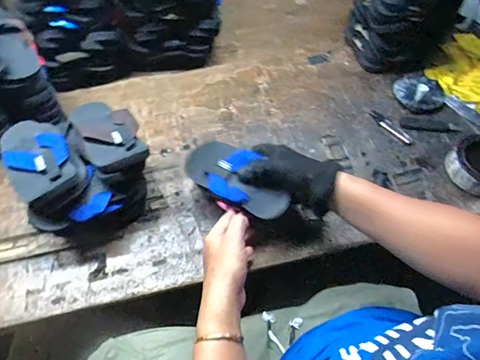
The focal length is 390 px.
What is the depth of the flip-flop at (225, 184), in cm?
57.6
